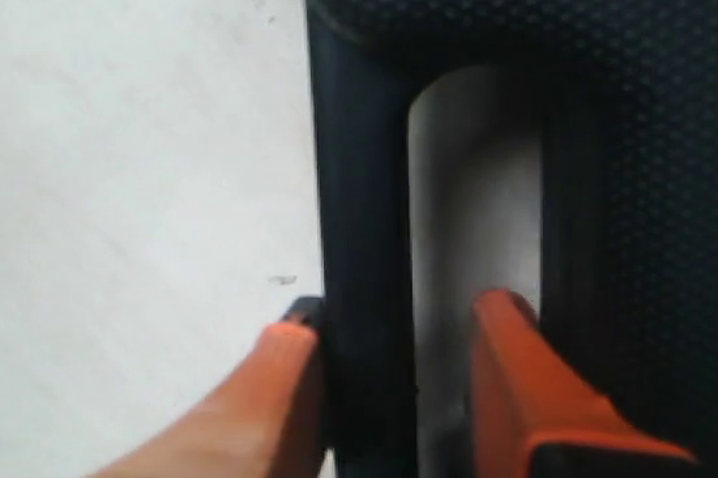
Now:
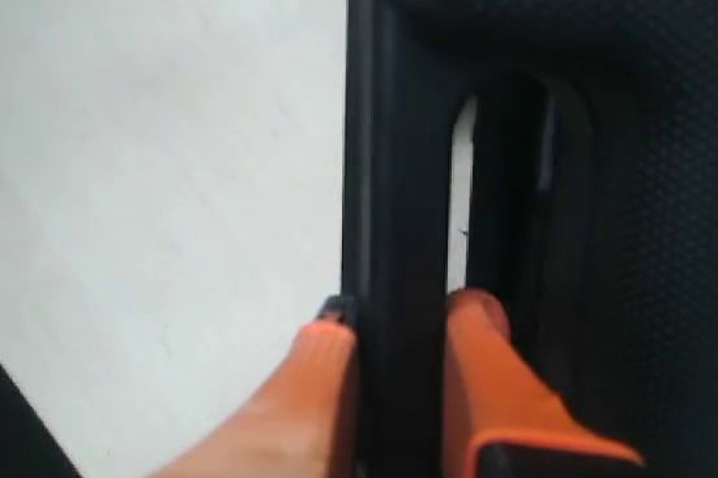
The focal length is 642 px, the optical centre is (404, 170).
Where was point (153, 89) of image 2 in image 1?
out of view
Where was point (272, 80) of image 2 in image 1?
[82, 206]
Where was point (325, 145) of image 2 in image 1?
[178, 287]
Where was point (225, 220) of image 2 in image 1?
[62, 402]
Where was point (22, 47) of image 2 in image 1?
out of view
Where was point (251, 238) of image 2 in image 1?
[103, 422]
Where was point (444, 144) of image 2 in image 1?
moved
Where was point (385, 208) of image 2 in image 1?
moved
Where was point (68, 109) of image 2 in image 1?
out of view
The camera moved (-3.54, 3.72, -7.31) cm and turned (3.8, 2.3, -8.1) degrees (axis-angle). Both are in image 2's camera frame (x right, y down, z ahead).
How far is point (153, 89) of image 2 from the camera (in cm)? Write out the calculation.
Same point in image 1: out of view, so can't triangulate
Estimated depth ≈ 22.1 cm
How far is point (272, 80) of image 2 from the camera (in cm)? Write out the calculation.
Same point in image 1: (82, 206)
Lens distortion: small
Corrected for the turn = (82, 206) rotated by (-3.8, -2.3, 8.1) degrees = (43, 201)
Parallax in x = 43 - 272 = -229 px
Pixels from centre = 43 - 404 = -361 px
Depth = (focal length · move right - pixels from centre · move ahead) / parallax = (642 · (-3.54) - (-361) · (-7.31)) / (-229) = (-2272.68 - 2638.91) / (-229) = -4911.59 / (-229) = 21.4 cm
